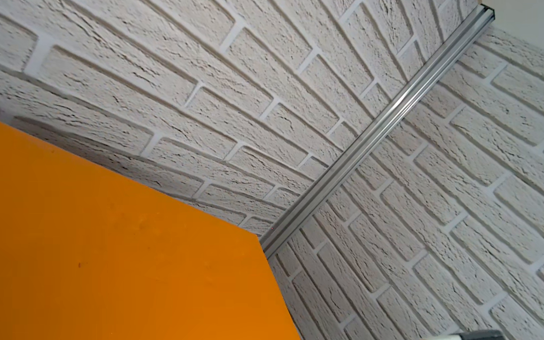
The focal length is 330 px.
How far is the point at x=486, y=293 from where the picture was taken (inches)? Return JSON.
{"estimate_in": 22.4}
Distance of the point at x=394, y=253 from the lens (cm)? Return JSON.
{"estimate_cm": 67.3}
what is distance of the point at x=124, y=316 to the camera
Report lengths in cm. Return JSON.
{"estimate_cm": 19.5}
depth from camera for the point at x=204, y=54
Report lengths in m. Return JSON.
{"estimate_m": 0.442}
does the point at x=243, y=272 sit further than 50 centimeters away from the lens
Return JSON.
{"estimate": false}
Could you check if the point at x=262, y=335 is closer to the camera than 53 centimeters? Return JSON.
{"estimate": true}
